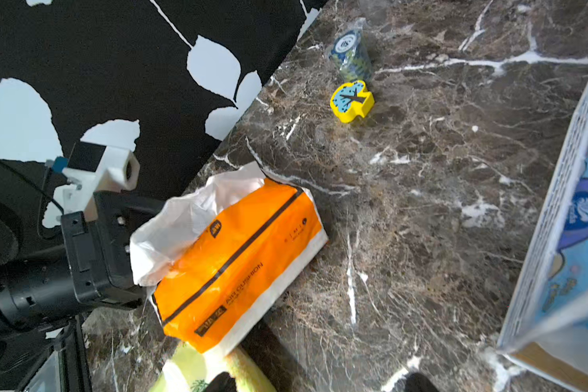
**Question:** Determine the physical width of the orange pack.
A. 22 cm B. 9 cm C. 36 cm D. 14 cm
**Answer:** B. 9 cm

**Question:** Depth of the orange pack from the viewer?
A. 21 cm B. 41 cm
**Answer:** A. 21 cm

